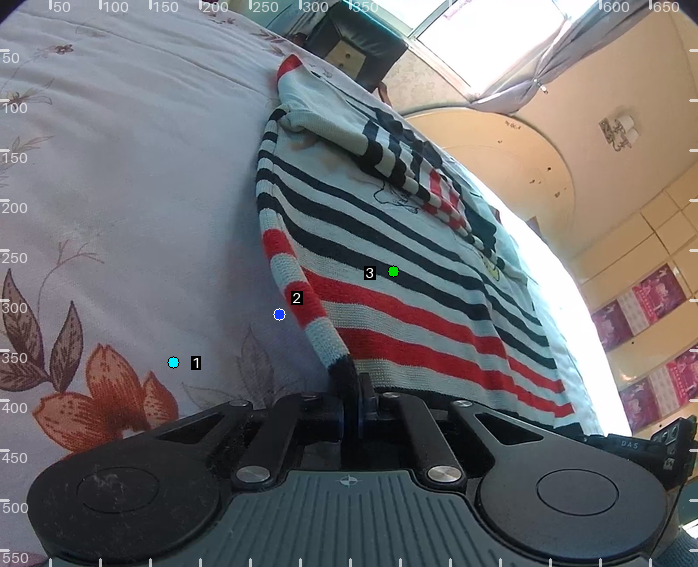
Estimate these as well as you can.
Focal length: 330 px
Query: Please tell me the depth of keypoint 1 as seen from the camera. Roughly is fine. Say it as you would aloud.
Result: twelve centimetres
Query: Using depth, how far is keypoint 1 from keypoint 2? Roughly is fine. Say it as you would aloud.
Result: six centimetres
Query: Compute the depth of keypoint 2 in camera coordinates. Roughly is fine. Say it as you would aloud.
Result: seventeen centimetres
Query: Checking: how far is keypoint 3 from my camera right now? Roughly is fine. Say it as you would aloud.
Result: twenty-five centimetres
